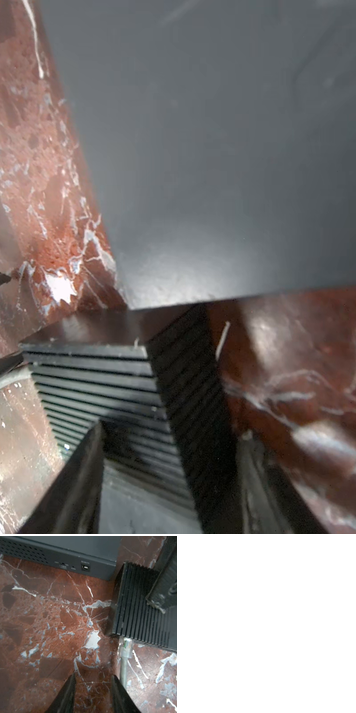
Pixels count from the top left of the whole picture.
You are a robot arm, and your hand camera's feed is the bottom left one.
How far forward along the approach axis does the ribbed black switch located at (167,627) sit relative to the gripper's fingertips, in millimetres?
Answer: 14mm
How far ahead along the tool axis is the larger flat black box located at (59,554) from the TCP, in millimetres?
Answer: 53mm
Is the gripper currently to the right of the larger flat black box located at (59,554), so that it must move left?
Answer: Yep
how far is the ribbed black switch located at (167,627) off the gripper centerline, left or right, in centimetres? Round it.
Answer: 7cm to the right
